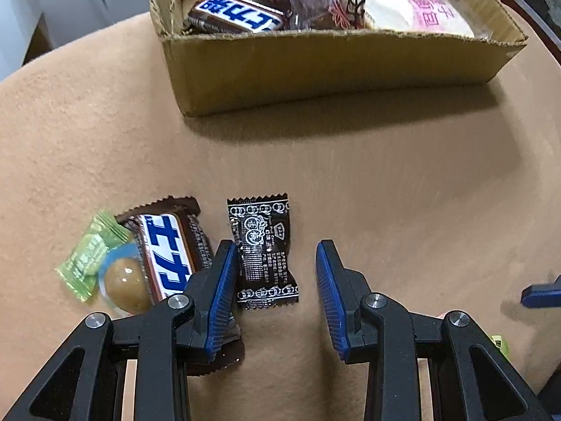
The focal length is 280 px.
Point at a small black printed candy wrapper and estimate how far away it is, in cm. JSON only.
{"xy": [260, 221], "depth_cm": 12.4}
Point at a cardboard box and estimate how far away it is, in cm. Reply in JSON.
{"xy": [217, 74], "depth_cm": 11.6}
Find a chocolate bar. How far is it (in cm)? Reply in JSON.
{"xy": [219, 12], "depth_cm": 14.6}
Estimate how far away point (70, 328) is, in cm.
10.1
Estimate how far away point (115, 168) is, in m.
0.136
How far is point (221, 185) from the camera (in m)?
0.139
